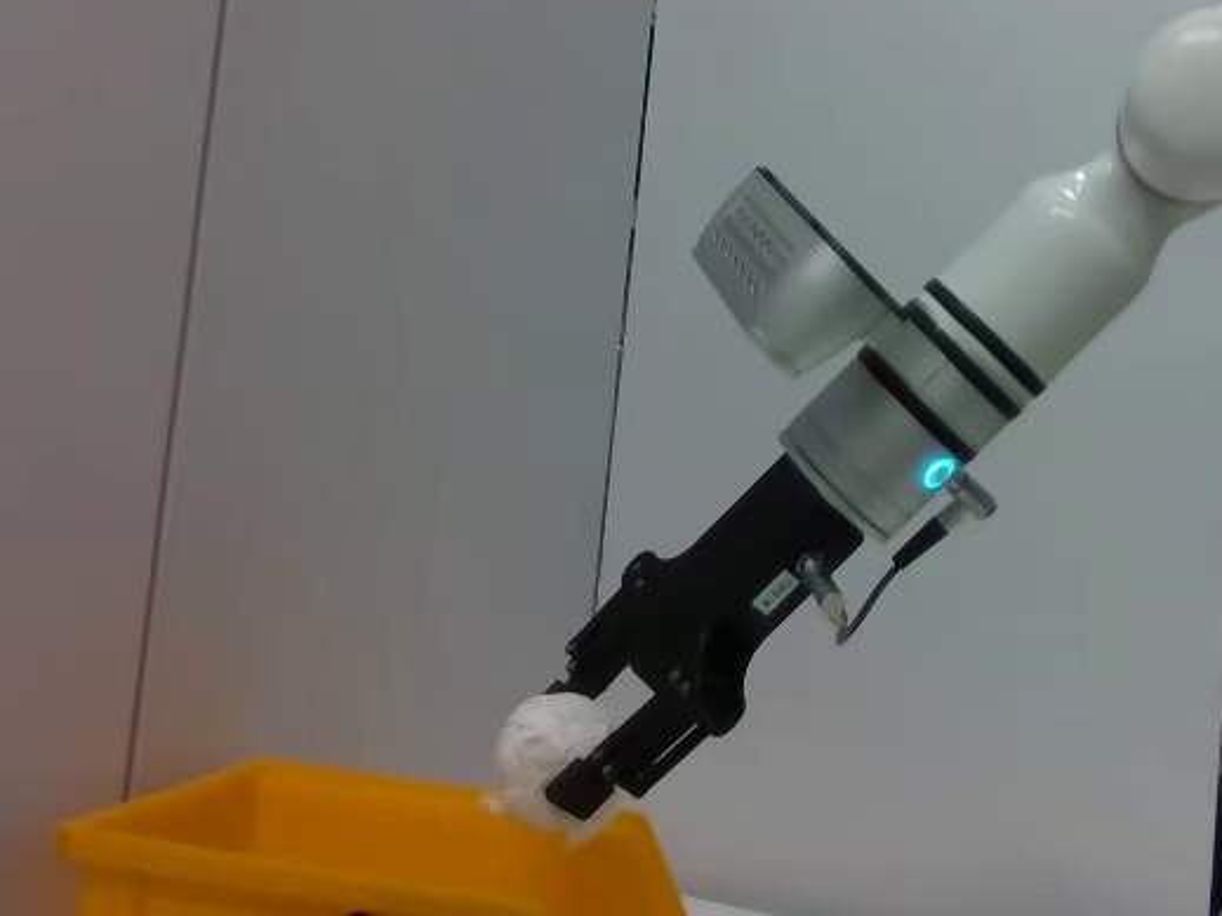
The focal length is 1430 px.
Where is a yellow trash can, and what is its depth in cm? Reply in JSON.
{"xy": [457, 855], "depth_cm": 62.2}
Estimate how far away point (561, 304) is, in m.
0.90
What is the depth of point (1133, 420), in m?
0.87
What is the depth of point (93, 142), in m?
0.55
